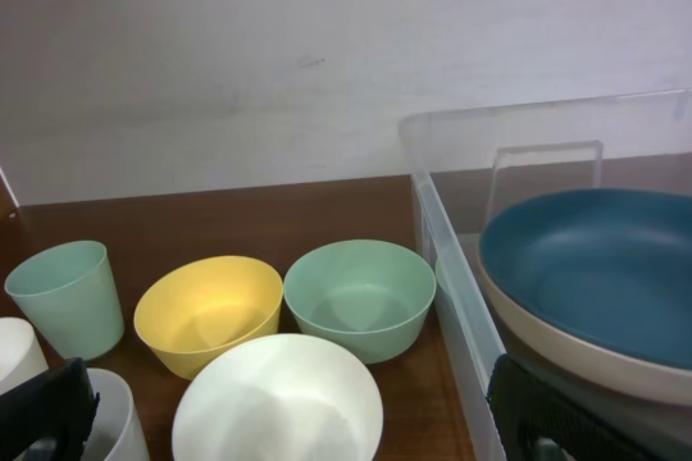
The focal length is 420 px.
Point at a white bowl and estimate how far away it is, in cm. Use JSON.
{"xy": [282, 404], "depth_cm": 28.4}
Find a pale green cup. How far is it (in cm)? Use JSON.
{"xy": [71, 324], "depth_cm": 32.4}
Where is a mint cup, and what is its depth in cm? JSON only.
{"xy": [362, 282], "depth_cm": 38.9}
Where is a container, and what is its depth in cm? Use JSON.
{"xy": [208, 307], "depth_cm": 38.8}
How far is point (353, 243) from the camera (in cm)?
38.0
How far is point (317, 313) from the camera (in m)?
0.368
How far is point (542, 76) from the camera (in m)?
0.530
